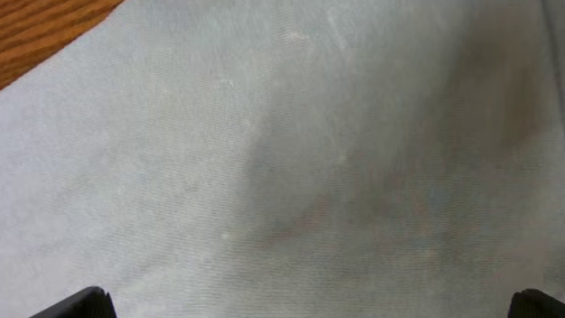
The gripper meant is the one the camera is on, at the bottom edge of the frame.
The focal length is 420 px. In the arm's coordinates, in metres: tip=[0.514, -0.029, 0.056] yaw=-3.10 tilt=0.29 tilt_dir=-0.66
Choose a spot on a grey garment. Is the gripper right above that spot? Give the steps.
Grey garment: at (335, 149)
Spot straight below the gripper: (347, 215)
Offset right in the image ~ -0.005 m
Offset up in the image ~ 0.024 m
Image right, in the arm's axes = (cos(yaw), sin(yaw)) = (cos(-3.10), sin(-3.10)) = (-0.999, -0.042)
Image up, in the arm's axes = (-sin(yaw), cos(yaw)) = (0.042, -0.999)
Move = offset right * image right + offset up * image up = -0.005 * (-0.999, -0.042) + 0.024 * (0.042, -0.999) = (0.006, -0.024) m
Goal = tip + move = (0.514, -0.029) + (0.006, -0.024) = (0.520, -0.053) m
Length of the move = sqrt(0.006**2 + (-0.024)**2) = 0.025 m
Lined up (within 0.02 m)? 0.025 >= 0.02, so no
